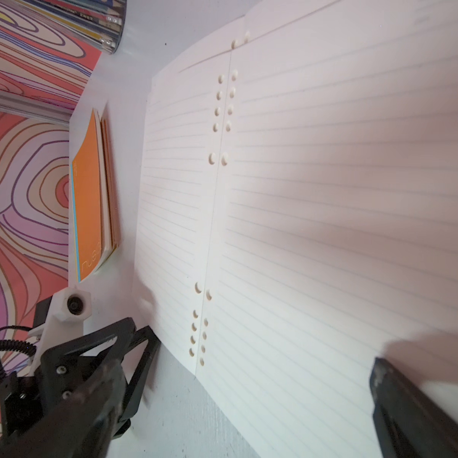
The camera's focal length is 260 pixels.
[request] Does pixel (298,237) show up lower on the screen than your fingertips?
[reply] No.
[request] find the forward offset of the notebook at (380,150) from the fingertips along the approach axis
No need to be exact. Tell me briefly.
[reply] 4 cm forward.
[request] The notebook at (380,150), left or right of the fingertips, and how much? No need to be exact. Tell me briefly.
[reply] Something like 5 cm to the right.
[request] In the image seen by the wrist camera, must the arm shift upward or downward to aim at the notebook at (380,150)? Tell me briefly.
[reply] Up, as the camera sees it.
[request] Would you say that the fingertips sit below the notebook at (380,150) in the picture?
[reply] Yes.
